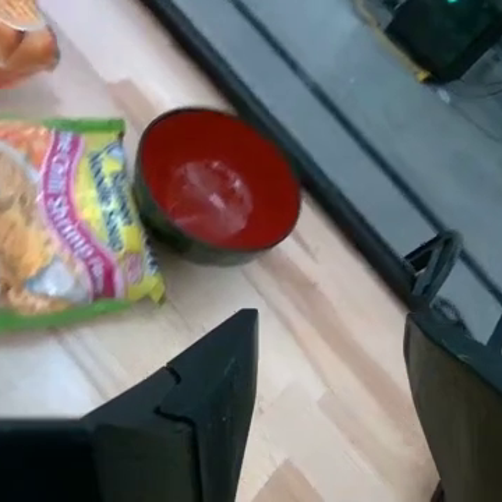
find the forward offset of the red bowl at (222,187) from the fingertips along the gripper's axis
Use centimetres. That'd be 23.2cm.
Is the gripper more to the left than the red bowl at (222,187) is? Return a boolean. false
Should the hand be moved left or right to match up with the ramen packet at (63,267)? Going by the photo, left.
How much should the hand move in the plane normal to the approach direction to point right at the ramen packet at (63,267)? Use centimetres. You'd move 13.8cm to the left and 4.0cm down.
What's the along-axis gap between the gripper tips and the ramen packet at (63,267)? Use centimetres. 13.8cm along the approach axis.
